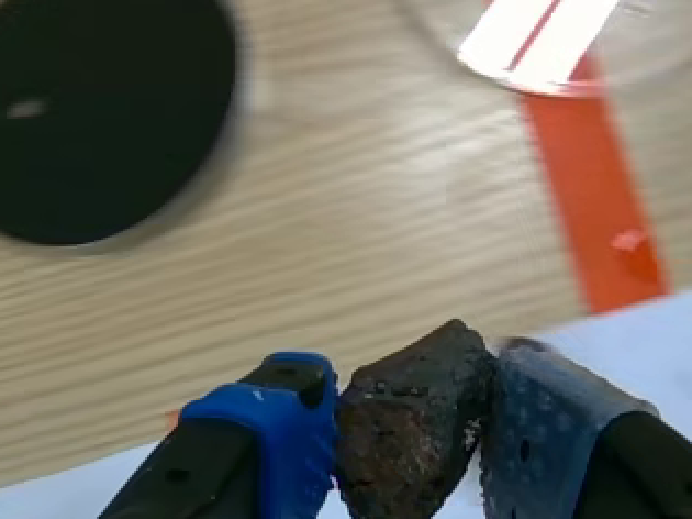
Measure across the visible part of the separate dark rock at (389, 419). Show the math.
Real size ≈ 2.2 cm
Edges: (340, 398), (469, 454)
Size in the image = √((469 − 340)² + (454 − 398)²) = 141 px
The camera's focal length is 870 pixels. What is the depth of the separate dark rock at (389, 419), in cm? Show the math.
Depth = focal length × real size / size in the image = 870 × 2.2 / 141 = 13.6 cm
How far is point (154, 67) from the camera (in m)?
0.22
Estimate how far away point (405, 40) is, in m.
0.21
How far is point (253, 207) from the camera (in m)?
0.21
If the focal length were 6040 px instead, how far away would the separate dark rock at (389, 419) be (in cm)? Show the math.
Depth = focal length × real size / size in the image = 6040 × 2.2 / 141 = 94.2 cm
